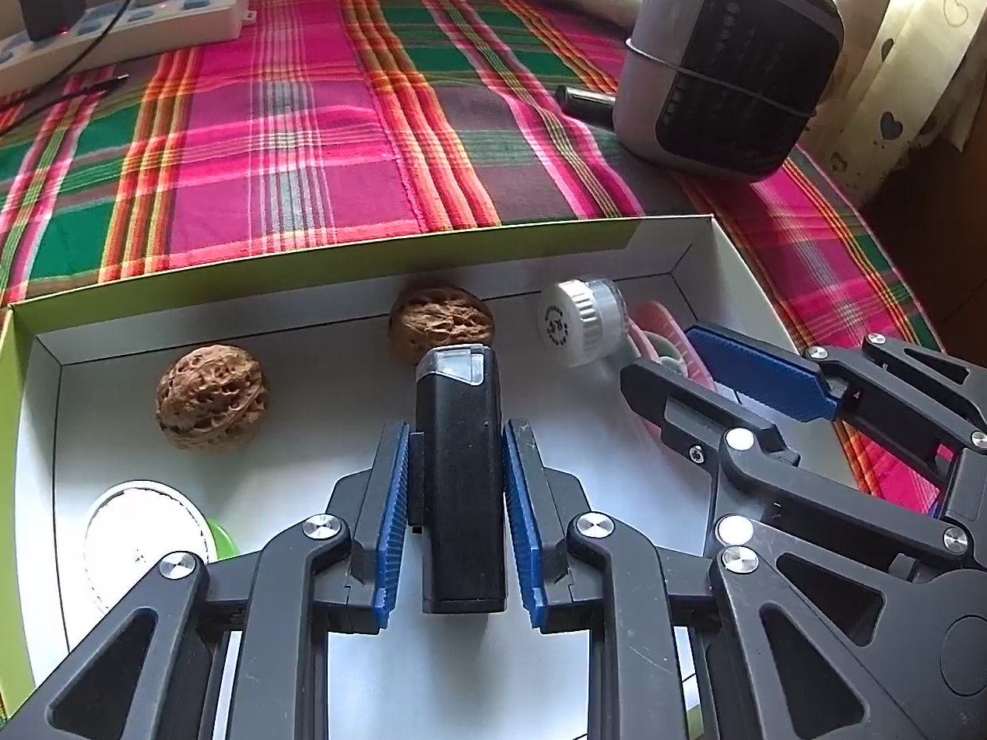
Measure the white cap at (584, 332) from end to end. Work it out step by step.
Real span ≈ 2.5 cm
Edges: (572, 280), (592, 361)
Span in the image = √((592 - 572)² + (361 - 280)²) = 83 px
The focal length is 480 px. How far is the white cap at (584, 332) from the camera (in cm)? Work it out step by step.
Depth = focal length × real span / span in the image = 480 × 2.5 / 83 = 14.5 cm
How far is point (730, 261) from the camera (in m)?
0.15
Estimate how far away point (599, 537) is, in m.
0.07
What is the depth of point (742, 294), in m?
0.15
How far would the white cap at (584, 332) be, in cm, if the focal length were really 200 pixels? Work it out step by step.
Depth = focal length × real span / span in the image = 200 × 2.5 / 83 = 6.0 cm
